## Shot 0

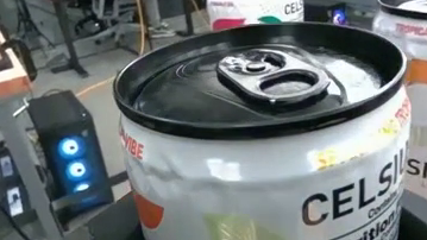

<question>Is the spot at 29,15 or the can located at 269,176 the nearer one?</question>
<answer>The can located at 269,176.</answer>
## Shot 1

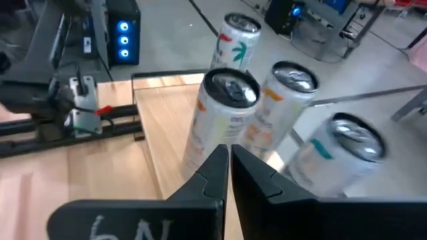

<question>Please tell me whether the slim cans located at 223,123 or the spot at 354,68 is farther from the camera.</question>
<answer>The spot at 354,68.</answer>
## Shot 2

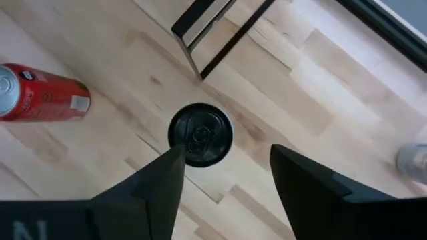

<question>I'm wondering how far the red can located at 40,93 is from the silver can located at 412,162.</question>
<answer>48 centimetres.</answer>
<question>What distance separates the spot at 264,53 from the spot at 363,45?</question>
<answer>15 centimetres.</answer>
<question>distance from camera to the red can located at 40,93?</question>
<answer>24 centimetres.</answer>
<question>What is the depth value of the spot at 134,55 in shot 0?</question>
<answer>407 centimetres.</answer>
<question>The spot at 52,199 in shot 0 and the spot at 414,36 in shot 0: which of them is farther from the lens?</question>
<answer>The spot at 52,199 in shot 0.</answer>
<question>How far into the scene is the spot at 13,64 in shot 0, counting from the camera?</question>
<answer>128 centimetres.</answer>
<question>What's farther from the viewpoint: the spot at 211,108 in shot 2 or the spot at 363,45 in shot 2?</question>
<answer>The spot at 363,45 in shot 2.</answer>
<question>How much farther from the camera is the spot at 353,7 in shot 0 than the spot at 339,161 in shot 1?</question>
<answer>304 centimetres.</answer>
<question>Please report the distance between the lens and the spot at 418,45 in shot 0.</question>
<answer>12 centimetres.</answer>
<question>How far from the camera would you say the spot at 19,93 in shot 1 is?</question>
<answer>33 centimetres.</answer>
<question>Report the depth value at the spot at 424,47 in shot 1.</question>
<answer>337 centimetres.</answer>
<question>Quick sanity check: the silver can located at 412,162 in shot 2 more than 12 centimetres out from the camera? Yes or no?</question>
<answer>Yes.</answer>
